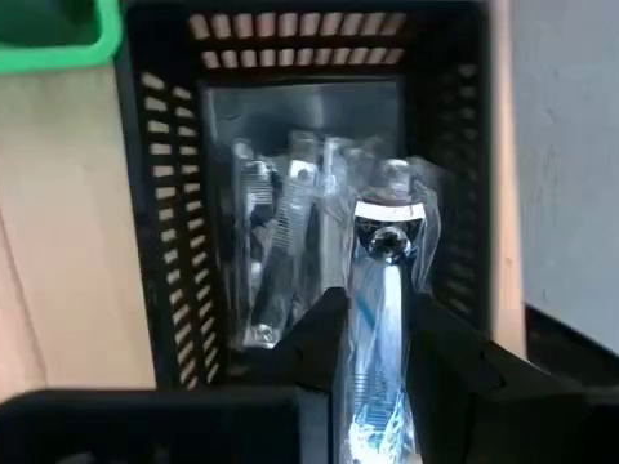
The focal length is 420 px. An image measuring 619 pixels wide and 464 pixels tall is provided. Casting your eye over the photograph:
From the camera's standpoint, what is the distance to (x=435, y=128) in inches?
6.13

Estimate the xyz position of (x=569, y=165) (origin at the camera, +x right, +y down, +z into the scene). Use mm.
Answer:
(694, -178, 1070)

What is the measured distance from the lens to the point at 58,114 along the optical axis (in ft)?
0.551

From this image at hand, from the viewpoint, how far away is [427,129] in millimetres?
161

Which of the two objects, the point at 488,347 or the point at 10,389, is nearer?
the point at 488,347

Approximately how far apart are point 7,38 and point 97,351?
0.122m

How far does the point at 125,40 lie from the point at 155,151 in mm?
32

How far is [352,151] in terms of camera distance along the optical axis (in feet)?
0.556

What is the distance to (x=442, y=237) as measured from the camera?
0.160 meters

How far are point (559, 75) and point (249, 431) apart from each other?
4.131 feet

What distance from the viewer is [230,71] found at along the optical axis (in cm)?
16.2

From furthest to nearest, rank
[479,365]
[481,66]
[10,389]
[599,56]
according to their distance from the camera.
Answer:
[599,56] → [10,389] → [481,66] → [479,365]

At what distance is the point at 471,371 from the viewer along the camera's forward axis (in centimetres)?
6.2

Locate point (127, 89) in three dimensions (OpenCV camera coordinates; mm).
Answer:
(-50, -39, 118)

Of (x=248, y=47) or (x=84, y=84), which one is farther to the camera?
(x=84, y=84)

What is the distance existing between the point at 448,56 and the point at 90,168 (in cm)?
14.3

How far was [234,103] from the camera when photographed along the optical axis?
167 millimetres
